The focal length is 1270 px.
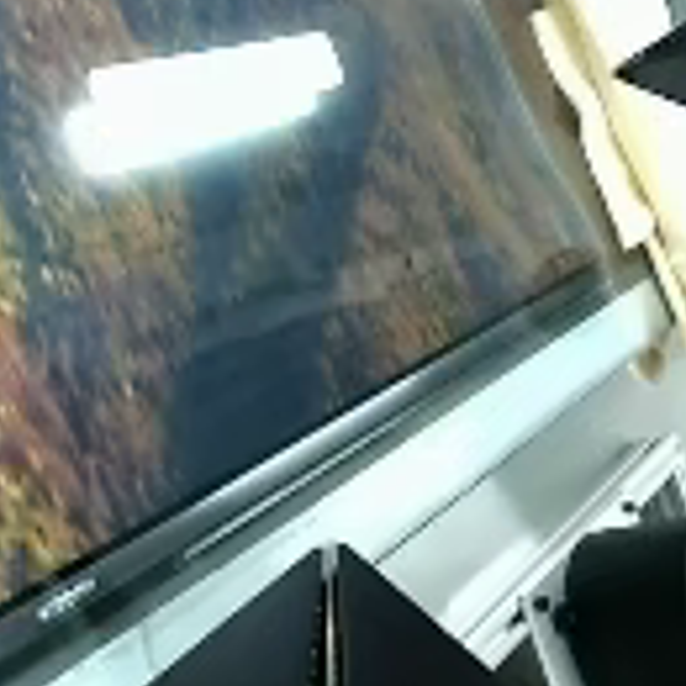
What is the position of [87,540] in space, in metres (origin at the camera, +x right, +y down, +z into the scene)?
(-0.092, 0.071, 0.452)

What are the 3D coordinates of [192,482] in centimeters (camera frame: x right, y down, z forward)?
(-6.0, 5.6, 50.1)

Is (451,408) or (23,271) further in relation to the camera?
(451,408)

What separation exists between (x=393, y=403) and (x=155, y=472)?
0.171 metres

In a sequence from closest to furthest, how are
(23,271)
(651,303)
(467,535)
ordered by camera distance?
(23,271) → (467,535) → (651,303)

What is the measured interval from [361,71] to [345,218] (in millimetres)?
88

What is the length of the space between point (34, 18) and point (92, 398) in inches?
5.71

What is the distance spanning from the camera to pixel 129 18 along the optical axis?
1.720 ft

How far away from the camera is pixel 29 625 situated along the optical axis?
424 mm

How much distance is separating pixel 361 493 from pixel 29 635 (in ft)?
0.652

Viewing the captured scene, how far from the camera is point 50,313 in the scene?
46.0 centimetres

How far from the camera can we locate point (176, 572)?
0.482 m

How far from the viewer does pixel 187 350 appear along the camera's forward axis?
514 mm

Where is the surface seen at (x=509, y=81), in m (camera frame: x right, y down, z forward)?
(0.102, -0.161, 0.790)

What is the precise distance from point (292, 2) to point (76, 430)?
0.873ft

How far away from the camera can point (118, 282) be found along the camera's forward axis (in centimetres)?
49.0

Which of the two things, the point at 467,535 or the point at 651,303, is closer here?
the point at 467,535

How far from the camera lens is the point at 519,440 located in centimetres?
70.8

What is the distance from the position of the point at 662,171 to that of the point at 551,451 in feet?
0.823

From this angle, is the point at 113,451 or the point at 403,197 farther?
the point at 403,197

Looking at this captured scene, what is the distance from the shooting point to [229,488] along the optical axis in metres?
0.518

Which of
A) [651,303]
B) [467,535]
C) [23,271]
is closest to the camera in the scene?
[23,271]

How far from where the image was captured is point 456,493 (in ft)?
2.126
